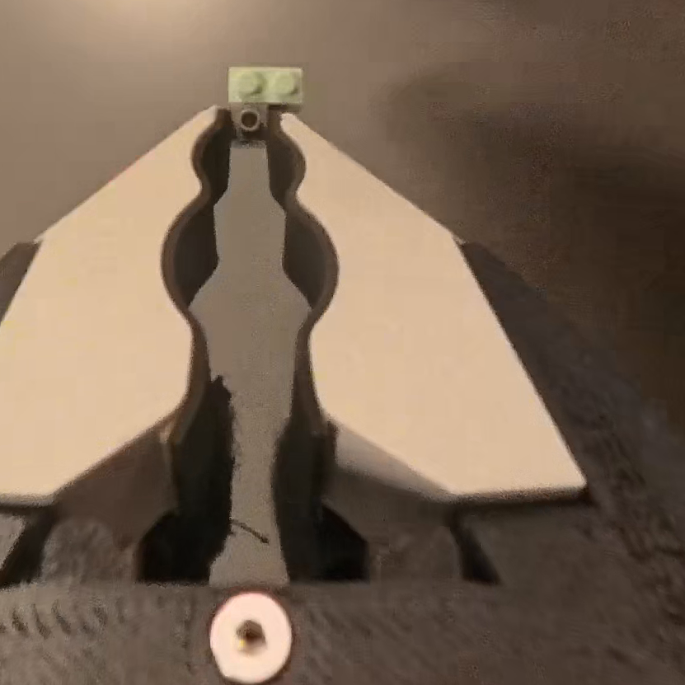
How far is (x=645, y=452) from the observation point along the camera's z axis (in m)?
0.077

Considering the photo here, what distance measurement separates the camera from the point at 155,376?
7.6 centimetres

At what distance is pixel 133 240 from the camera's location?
0.092 m

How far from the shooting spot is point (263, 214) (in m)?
0.182

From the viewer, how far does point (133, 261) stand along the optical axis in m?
0.089

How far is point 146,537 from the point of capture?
6.93 inches

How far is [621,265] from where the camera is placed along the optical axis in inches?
7.05
